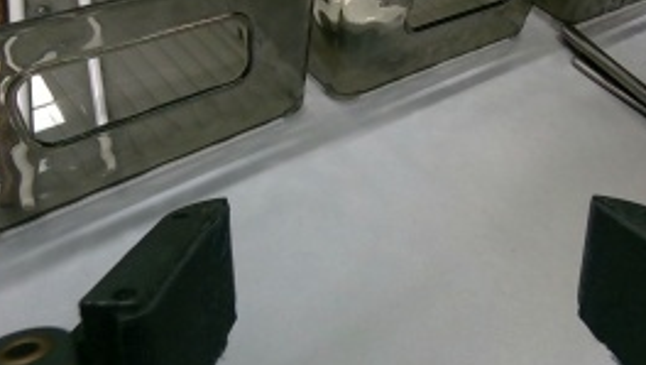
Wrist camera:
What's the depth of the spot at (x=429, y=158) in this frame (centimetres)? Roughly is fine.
25 centimetres
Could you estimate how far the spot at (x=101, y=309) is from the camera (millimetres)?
66 millimetres
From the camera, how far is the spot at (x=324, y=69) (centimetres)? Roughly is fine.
26 centimetres
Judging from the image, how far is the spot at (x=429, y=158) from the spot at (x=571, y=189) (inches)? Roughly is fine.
3 inches
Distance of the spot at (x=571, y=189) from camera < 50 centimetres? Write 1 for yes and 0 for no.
1
